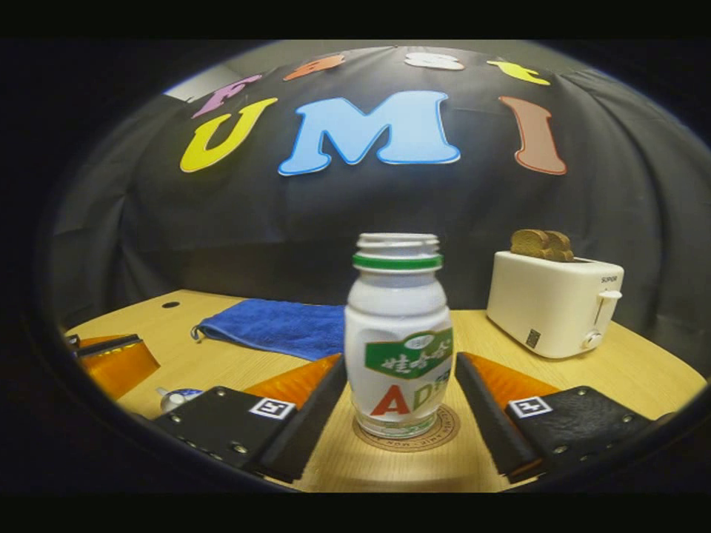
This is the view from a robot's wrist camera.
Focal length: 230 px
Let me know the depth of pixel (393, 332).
About 0.09m from the camera.
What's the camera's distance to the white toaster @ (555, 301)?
The camera is 0.18m from the white toaster @ (555, 301).
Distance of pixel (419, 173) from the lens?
It's 0.37m away.
